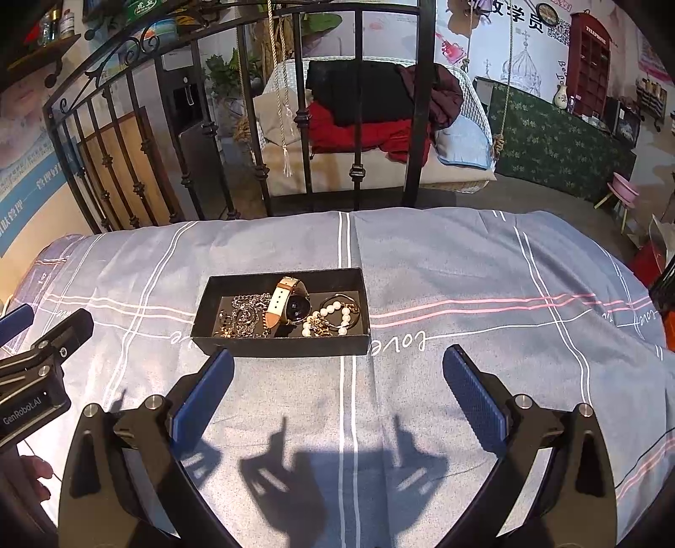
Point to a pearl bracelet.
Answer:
(333,321)

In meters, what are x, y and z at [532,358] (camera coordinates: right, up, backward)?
(0.237, -0.103, -0.235)

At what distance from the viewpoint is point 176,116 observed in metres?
0.822

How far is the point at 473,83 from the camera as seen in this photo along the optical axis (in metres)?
1.458

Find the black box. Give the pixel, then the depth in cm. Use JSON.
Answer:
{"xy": [281, 339], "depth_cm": 24.9}

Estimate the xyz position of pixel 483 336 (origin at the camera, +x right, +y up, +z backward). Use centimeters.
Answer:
(17.1, -7.4, -26.2)

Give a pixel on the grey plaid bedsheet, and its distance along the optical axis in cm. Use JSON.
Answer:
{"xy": [464, 261], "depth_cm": 34.6}

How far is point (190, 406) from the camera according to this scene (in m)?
0.064

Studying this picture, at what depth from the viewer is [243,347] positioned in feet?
0.852

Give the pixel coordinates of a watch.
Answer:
[291,306]

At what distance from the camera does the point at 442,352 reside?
0.256 m

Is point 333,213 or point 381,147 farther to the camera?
point 381,147

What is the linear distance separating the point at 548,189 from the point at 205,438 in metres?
2.515

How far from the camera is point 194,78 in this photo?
79.8 cm

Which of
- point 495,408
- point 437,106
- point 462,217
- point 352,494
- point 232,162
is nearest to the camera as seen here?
point 495,408

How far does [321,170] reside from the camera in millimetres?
1001

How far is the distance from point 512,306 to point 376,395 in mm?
219

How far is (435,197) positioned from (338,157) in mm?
604

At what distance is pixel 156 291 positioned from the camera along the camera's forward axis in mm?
334

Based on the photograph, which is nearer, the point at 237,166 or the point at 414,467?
the point at 414,467

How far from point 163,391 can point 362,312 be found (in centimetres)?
26.5
